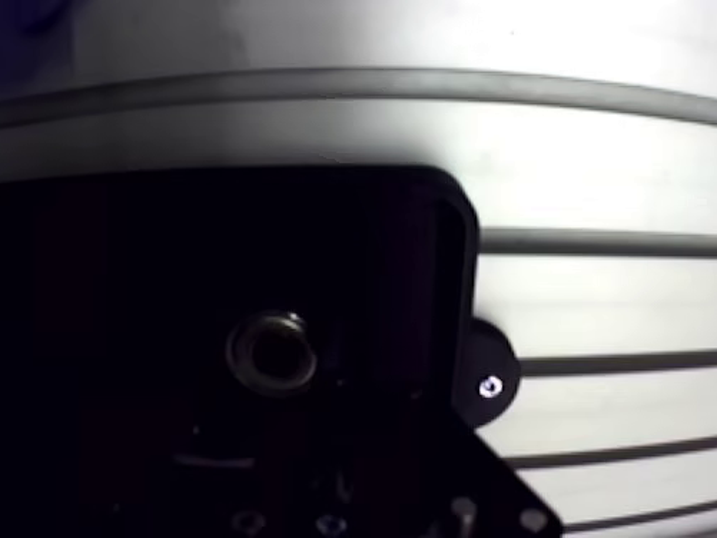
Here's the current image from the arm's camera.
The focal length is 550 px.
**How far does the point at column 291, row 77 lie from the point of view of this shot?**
The camera sees the point at column 291, row 77 at a depth of 0.158m.

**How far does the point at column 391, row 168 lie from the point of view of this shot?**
The camera sees the point at column 391, row 168 at a depth of 0.162m.

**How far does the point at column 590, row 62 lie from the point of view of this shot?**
The camera sees the point at column 590, row 62 at a depth of 0.149m.

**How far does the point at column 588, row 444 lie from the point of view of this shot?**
The camera sees the point at column 588, row 444 at a depth of 0.211m.

